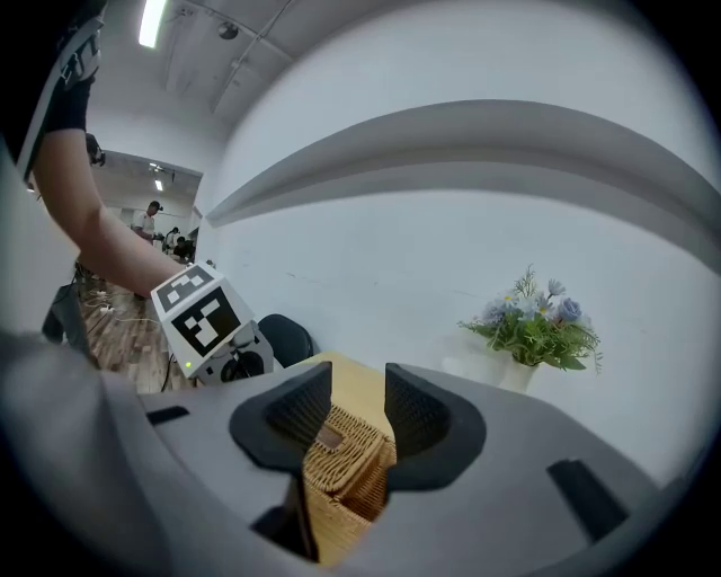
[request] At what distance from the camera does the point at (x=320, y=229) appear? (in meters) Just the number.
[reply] 0.669
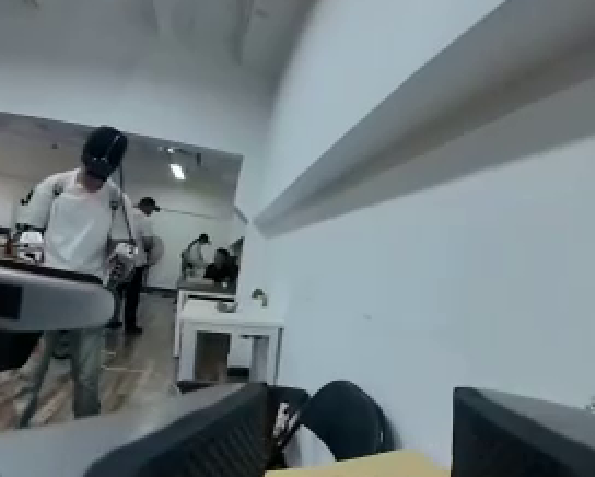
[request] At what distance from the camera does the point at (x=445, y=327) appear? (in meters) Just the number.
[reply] 0.597
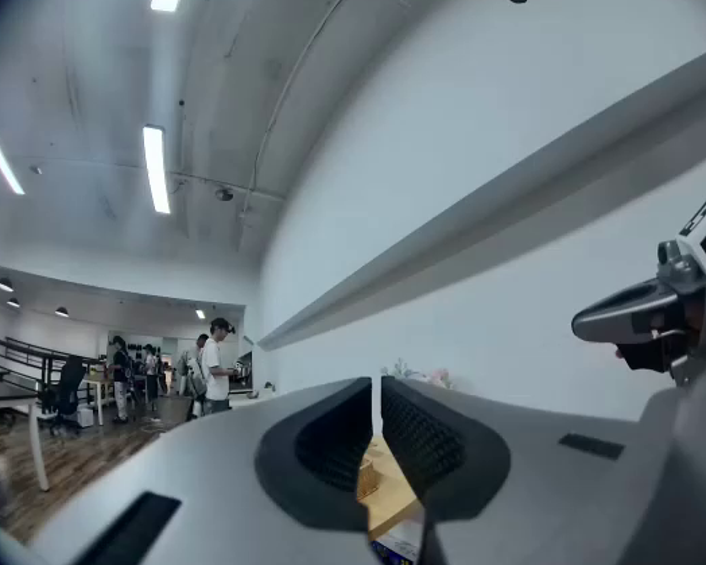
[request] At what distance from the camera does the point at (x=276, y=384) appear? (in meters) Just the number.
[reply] 2.326
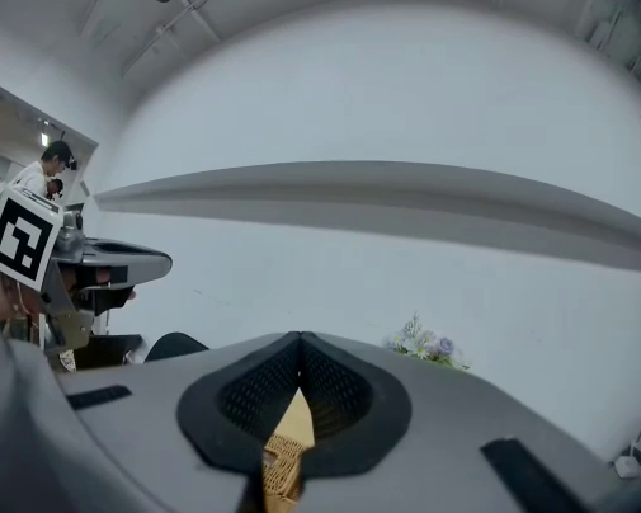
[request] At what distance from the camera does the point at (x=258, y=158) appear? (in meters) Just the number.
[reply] 0.562
